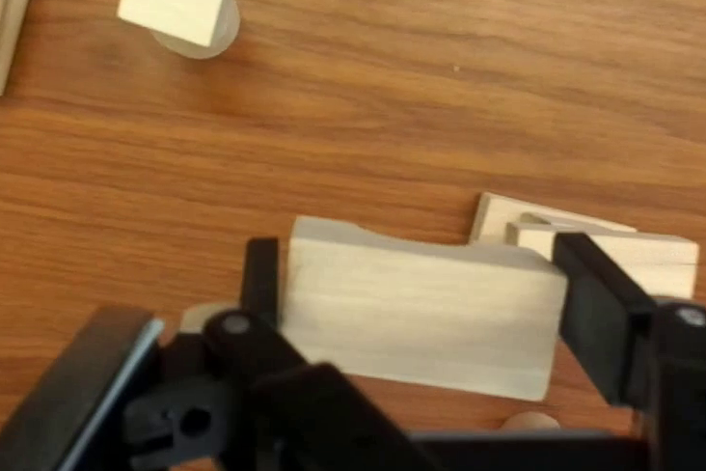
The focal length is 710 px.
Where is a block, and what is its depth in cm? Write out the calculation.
Location: (420, 307)
Edges: (408, 383), (429, 243)
Size in pixels = √((429 − 408)² + (383 − 243)²) = 142 px
Physical size ≈ 3.1 cm
Depth = focal length × physical size / size in pixels = 710 × 3.1 / 142 = 15.5 cm
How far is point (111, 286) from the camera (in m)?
0.309
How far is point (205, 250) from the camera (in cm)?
30.7
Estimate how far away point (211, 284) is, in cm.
30.9
